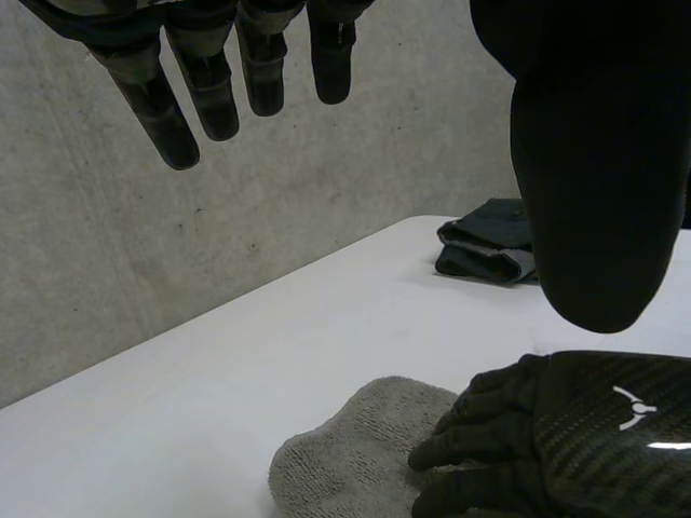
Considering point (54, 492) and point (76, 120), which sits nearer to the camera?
point (54, 492)

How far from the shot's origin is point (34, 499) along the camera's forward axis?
14.92 inches

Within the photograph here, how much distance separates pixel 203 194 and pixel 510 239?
0.481 meters

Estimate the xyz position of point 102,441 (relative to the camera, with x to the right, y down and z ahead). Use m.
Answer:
(-0.254, 0.187, 0.437)

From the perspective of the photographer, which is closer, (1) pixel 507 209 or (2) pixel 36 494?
(2) pixel 36 494

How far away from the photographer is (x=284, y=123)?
2.541 ft

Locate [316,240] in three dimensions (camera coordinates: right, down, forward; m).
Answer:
(-0.060, -0.046, 0.861)

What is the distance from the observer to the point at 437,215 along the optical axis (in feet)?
3.653

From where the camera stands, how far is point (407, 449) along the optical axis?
0.295 m

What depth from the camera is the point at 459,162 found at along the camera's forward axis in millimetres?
1142

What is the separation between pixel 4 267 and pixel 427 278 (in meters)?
0.574

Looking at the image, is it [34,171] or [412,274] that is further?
[412,274]

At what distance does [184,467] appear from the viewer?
37.8 cm

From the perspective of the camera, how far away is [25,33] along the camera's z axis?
518mm

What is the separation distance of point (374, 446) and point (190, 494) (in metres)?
0.167

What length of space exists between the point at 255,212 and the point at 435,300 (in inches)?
14.32

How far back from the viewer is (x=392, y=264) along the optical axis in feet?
2.467
